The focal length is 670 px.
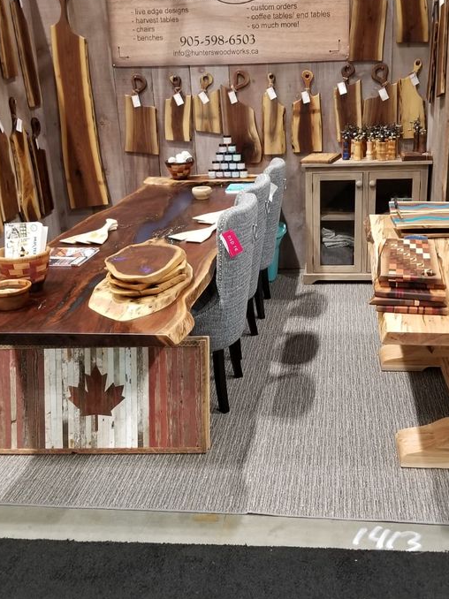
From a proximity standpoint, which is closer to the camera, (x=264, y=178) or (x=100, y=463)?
(x=100, y=463)

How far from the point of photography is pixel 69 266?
246 centimetres

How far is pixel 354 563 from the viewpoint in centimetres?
188

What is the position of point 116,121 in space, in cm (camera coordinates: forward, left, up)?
(447, 72, 118)

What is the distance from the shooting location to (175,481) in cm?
231

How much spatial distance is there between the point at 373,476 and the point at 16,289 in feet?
4.36

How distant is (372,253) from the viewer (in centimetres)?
248

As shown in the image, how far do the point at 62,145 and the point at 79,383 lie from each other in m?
2.48

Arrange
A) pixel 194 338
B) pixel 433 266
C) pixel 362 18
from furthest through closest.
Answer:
pixel 362 18 > pixel 194 338 > pixel 433 266

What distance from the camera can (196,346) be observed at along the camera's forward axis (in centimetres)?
243

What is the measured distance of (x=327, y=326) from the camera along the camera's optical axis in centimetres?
357

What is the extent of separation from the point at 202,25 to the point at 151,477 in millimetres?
2987

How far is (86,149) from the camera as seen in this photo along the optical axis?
451 centimetres

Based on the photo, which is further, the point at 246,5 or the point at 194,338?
the point at 246,5

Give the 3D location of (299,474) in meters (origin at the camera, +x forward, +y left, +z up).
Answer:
(2.30, -0.26, -0.61)

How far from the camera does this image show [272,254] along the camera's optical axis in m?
3.63

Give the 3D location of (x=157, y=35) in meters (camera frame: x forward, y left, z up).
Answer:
(4.25, 0.42, 1.67)

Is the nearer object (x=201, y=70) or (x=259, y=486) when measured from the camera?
(x=259, y=486)

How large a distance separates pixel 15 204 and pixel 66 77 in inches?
38.4

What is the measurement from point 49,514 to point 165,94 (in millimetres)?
2994

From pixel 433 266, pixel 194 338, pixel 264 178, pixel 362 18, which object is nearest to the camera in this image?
pixel 433 266

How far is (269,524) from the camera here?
6.79 ft

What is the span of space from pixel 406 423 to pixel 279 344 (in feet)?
3.13
